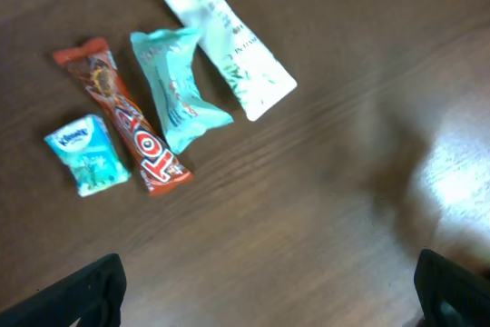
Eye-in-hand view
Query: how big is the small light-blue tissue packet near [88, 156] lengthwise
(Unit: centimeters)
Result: Best guess, 7 cm.
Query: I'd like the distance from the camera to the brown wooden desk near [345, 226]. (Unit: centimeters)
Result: Close to 38 cm.
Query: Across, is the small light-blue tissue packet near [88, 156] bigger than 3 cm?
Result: Yes.
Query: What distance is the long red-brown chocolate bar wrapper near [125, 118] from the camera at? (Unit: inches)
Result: Its depth is about 12 in.
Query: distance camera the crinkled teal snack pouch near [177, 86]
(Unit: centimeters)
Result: The camera is 28 cm from the crinkled teal snack pouch near [177, 86].
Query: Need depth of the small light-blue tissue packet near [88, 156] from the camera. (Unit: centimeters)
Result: Maybe 30 cm.
